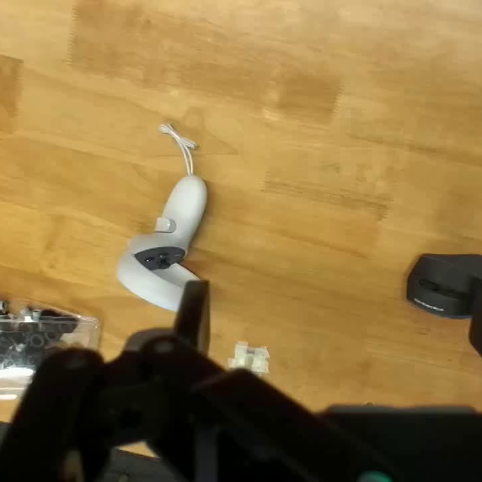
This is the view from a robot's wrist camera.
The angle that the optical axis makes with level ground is 72°.
